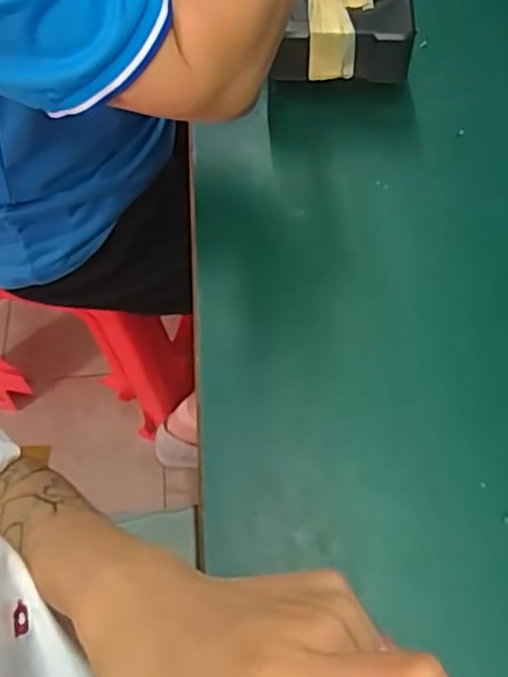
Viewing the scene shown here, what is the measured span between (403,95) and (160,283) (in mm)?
321

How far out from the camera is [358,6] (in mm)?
503

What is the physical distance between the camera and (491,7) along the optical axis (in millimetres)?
604

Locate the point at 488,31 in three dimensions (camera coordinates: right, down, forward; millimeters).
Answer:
(216, -286, 592)

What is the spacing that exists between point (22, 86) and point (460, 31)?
0.41 metres

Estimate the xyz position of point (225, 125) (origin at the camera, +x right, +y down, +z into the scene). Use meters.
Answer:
(-0.025, -0.184, 0.559)

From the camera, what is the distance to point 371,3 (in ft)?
1.66

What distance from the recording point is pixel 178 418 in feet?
3.71

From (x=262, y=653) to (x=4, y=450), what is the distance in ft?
0.74

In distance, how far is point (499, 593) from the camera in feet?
1.31

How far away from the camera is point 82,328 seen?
1290 millimetres

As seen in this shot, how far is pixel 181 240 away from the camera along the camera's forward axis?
67.5 centimetres

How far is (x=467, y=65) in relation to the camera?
0.57 m

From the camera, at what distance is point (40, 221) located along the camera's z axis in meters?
0.64

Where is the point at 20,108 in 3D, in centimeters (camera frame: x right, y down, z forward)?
(-18.5, -18.5, 52.0)
